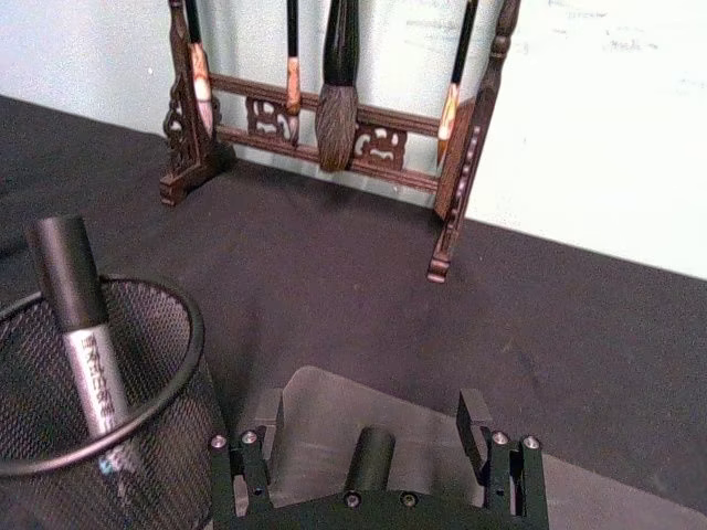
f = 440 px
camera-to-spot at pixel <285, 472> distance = 21.9cm
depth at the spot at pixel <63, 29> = 47.4cm
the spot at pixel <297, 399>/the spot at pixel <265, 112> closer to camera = the spot at pixel <297, 399>
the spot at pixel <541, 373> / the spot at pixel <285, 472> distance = 16.8cm
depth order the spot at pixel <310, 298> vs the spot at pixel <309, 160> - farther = the spot at pixel <309, 160>
